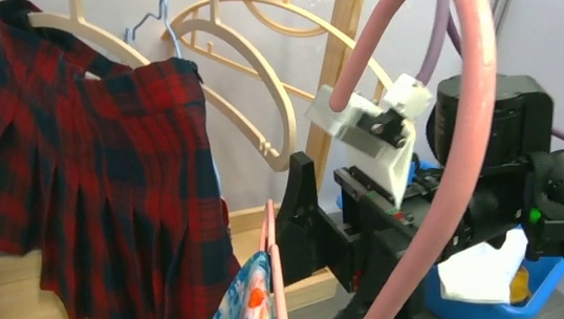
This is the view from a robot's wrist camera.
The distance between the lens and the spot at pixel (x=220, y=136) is 0.735 m.
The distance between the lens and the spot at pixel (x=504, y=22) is 0.957 m.
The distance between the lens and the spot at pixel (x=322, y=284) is 0.629 m.
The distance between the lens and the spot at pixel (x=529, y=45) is 0.920 m.
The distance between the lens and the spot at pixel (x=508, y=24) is 0.951 m.
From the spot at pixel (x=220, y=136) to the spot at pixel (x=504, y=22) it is 0.661 m.
